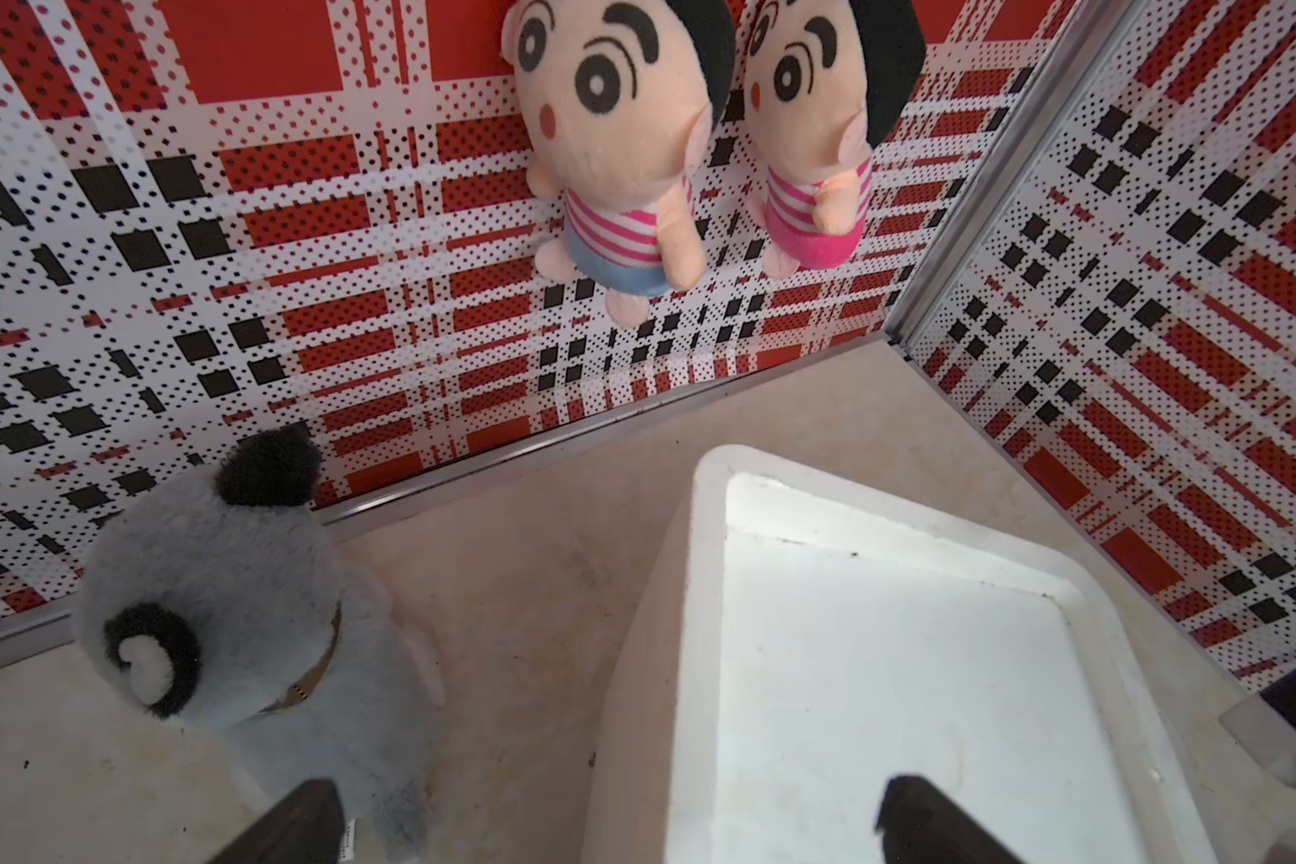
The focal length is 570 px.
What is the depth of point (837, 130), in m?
0.339
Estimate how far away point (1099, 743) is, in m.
0.221
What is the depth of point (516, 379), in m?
0.556
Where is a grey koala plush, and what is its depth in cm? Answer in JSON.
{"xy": [232, 626], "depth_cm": 24.7}
